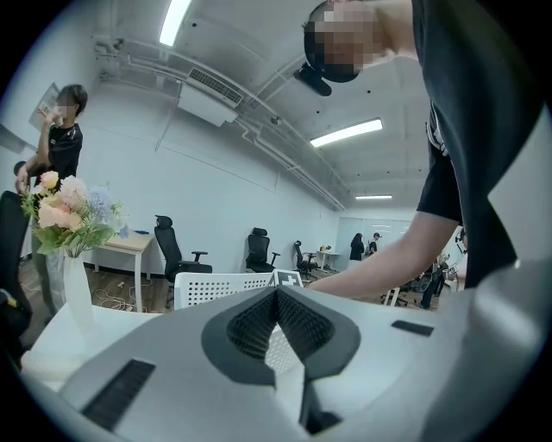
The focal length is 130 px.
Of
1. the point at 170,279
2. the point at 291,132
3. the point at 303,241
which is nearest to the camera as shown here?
the point at 170,279

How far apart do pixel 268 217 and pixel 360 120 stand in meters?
3.069

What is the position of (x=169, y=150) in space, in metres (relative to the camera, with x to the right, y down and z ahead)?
(-1.812, -1.207, 1.709)

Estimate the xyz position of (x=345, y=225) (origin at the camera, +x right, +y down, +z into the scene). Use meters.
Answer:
(3.109, 0.218, 5.344)

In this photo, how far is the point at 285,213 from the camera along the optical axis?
11.814ft

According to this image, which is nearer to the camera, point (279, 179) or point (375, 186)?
point (279, 179)

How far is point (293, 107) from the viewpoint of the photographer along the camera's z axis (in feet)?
7.163

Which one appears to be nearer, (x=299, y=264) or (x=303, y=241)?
(x=299, y=264)

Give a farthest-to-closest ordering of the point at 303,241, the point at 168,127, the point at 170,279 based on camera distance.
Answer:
1. the point at 303,241
2. the point at 168,127
3. the point at 170,279

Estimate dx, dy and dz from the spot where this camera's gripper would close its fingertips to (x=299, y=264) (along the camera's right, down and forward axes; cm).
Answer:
(71.4, 123.3, 356.3)

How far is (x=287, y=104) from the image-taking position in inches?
84.17

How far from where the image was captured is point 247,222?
2.870m

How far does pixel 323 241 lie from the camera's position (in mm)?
5090

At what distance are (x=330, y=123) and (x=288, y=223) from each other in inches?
108.59

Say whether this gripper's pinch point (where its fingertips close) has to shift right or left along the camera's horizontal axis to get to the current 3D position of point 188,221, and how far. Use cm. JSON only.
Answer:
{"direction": "left", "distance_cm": 154.5}

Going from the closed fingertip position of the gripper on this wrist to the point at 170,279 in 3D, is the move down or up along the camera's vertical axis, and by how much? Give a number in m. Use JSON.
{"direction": "down", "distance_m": 0.670}

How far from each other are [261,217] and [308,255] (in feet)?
5.904

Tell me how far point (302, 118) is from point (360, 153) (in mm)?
1973

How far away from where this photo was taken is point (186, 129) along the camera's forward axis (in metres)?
1.834

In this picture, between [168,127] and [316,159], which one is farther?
[316,159]

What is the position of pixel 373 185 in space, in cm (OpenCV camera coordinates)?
(382.9, -139.7, 430.0)

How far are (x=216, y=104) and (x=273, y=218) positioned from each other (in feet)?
8.785

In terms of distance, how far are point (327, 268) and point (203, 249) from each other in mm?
4782

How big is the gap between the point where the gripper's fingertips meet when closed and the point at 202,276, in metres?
0.336

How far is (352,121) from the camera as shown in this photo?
84.87 inches

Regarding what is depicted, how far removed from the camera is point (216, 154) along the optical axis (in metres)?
2.294

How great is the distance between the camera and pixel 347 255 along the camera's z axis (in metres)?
4.949
